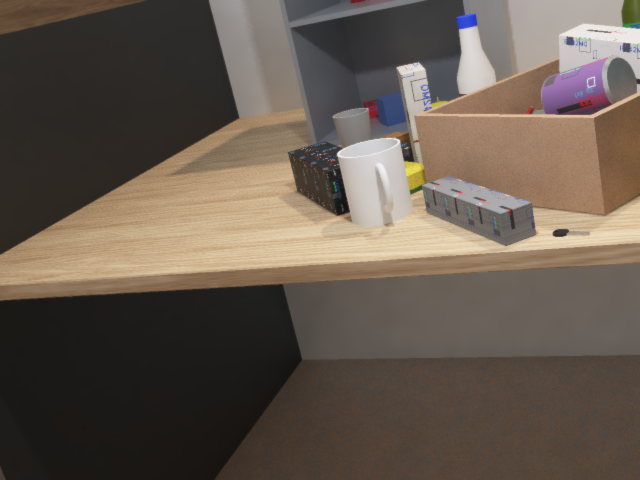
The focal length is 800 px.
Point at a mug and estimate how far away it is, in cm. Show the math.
Position in the image: (375, 182)
Edge pixels: (345, 189), (406, 175)
Apparent size = sqrt((406 - 345)**2 + (189 - 175)**2) = 63 px
Real size ~ 8.8 cm
Distance = focal length * real size / apparent size = 800 * 8.8 / 63 = 111.7 cm
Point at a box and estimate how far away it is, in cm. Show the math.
Position in the image: (480, 210)
Edge pixels: (471, 231), (486, 188)
Apparent size = sqrt((486 - 471)**2 + (231 - 188)**2) = 46 px
Real size ~ 5.9 cm
Distance = focal length * real size / apparent size = 800 * 5.9 / 46 = 102.6 cm
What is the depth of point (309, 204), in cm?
129.9
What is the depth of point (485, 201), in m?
0.987
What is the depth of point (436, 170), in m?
1.171
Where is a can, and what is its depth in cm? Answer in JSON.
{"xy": [588, 87], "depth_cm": 107.6}
